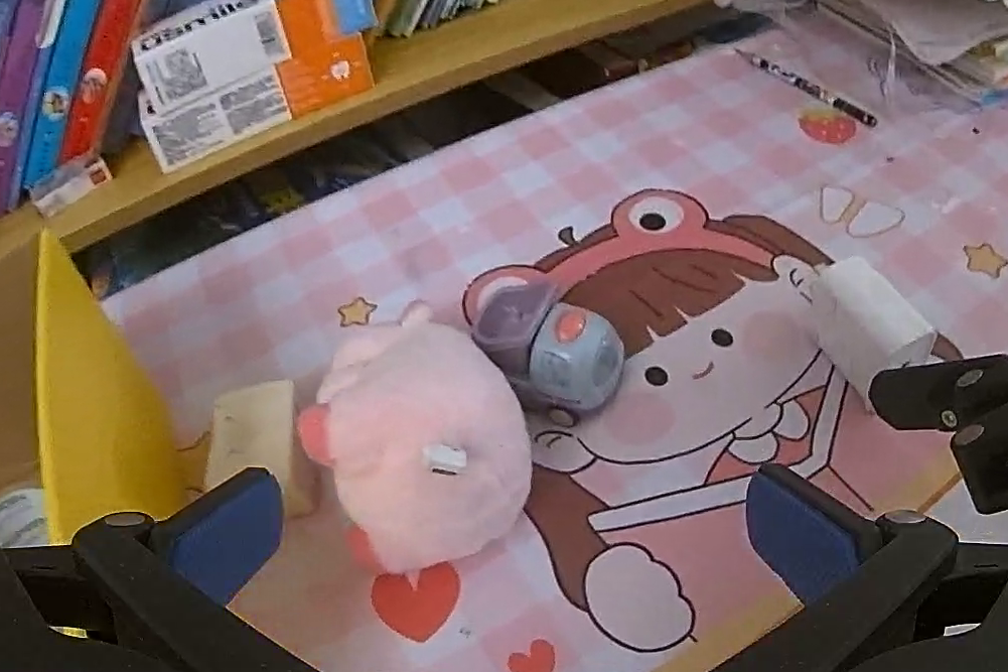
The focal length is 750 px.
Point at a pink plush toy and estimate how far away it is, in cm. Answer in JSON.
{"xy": [416, 426], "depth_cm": 23.3}
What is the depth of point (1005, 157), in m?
0.40
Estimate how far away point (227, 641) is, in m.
0.07
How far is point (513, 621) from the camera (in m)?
0.26
